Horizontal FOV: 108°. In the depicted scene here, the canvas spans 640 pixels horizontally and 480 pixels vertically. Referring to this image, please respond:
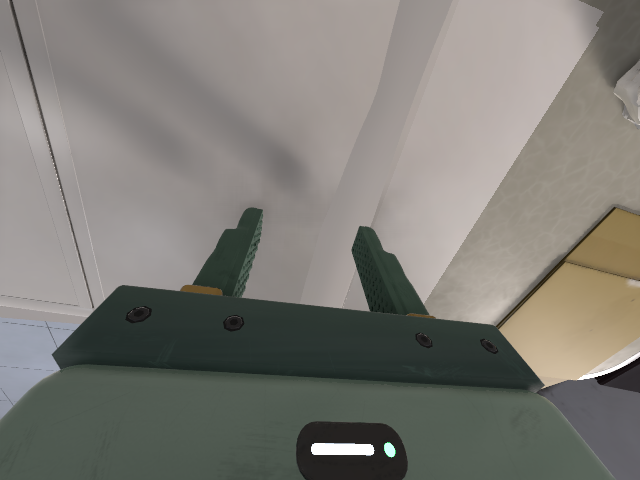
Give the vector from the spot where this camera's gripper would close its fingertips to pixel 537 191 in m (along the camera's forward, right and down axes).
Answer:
(0.013, 0.160, -0.028)

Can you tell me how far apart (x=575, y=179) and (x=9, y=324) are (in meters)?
2.009

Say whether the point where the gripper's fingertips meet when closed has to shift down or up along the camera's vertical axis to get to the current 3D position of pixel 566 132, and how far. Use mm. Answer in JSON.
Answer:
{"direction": "up", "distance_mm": 61}

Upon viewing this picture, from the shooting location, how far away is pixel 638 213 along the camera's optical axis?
0.589 ft

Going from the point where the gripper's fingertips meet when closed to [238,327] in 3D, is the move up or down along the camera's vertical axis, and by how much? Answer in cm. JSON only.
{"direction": "down", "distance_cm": 2.7}

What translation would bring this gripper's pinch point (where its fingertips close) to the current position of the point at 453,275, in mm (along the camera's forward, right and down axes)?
(49, 121, 36)

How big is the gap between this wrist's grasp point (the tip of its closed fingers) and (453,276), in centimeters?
13.7

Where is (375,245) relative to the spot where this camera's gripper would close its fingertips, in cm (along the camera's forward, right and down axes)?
(-2.0, 3.8, 0.9)

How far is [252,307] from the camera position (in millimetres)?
61

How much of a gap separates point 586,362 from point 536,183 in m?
0.280

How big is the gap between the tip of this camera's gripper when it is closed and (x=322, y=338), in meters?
0.099

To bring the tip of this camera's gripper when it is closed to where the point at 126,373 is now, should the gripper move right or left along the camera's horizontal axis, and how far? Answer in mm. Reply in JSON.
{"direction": "left", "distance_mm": 29}

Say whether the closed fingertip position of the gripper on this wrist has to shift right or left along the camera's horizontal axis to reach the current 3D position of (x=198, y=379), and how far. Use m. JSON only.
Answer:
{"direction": "left", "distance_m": 0.016}

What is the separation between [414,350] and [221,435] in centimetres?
4.7

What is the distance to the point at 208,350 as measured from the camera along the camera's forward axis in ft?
0.162

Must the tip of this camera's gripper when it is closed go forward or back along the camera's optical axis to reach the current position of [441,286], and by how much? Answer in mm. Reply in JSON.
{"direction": "forward", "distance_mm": 55}

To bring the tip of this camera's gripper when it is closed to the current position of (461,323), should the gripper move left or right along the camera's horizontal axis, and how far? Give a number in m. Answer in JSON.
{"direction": "right", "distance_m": 0.051}

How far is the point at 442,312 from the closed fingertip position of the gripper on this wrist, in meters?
0.163

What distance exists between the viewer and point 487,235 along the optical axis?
18.2 cm

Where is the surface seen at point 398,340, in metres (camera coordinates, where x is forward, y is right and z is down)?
(0.062, 0.021, 0.027)
